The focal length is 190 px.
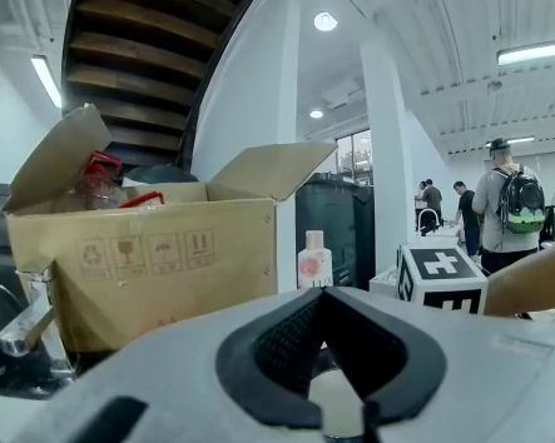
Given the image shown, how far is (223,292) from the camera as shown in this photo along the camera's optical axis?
38.2 cm

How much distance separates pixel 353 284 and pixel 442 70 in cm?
270.9

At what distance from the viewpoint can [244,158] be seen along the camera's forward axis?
0.80m

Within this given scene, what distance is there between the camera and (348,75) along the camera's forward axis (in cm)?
343.7

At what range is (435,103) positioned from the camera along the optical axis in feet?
5.86

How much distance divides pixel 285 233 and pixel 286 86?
64.4 cm

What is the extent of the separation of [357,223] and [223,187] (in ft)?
3.39

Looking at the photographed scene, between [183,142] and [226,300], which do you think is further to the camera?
[183,142]

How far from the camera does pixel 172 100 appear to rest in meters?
1.40

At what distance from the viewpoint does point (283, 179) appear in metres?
0.49

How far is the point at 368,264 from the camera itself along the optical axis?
4.326ft

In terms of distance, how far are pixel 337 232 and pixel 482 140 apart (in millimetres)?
4574

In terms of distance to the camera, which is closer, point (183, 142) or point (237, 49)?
point (237, 49)

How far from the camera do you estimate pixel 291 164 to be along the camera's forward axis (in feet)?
1.74

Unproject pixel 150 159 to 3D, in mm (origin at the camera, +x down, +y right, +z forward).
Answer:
(-616, -1375, 1846)

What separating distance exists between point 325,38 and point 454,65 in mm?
2530

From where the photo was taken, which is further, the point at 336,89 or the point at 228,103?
the point at 336,89

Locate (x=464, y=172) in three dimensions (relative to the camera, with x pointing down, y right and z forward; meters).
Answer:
(-1.099, 4.444, 3.087)

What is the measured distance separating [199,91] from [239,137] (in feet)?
3.05

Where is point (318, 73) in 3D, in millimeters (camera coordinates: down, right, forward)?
(-3497, 841, 3584)

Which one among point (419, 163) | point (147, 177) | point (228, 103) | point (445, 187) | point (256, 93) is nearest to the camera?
point (256, 93)

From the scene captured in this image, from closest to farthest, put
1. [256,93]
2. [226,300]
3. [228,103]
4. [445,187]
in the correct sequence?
[226,300] → [256,93] → [228,103] → [445,187]

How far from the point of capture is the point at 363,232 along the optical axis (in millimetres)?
1358
